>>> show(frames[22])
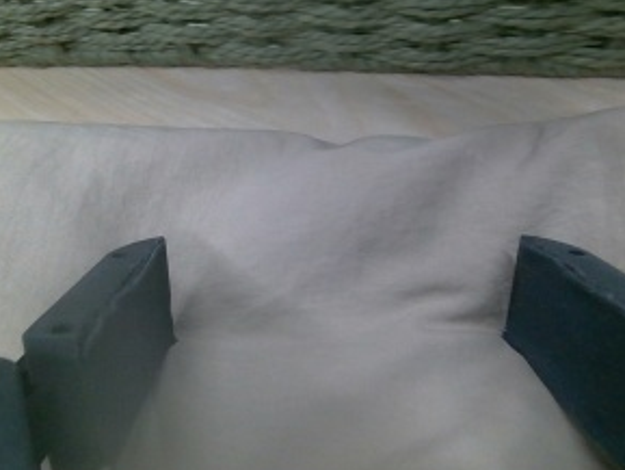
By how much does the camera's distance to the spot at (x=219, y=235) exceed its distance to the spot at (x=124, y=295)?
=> Approx. 46 mm
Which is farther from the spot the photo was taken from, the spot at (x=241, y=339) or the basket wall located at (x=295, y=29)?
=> The basket wall located at (x=295, y=29)
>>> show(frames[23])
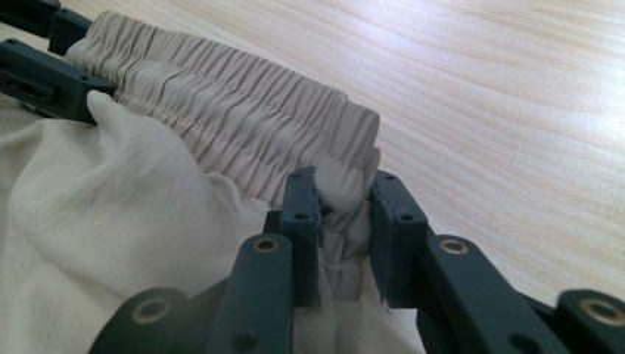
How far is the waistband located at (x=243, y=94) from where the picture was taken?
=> Approx. 136 mm
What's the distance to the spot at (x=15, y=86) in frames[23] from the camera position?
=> Approx. 117 mm
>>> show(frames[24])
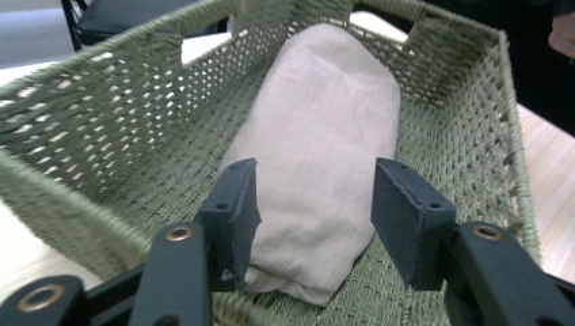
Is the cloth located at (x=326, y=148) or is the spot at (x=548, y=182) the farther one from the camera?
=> The spot at (x=548, y=182)
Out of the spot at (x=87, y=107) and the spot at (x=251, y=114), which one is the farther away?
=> The spot at (x=251, y=114)
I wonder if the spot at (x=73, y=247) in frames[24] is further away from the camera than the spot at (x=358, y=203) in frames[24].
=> No
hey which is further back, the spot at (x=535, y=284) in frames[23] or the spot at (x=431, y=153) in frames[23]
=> The spot at (x=431, y=153) in frames[23]
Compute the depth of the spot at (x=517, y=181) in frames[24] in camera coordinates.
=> Approx. 169 mm
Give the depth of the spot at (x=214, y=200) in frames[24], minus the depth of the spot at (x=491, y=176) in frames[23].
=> -50 mm
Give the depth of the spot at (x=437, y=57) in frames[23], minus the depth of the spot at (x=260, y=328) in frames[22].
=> 58 mm
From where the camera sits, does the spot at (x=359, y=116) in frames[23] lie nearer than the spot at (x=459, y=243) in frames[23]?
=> No
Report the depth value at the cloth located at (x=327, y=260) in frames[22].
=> Approx. 113 mm
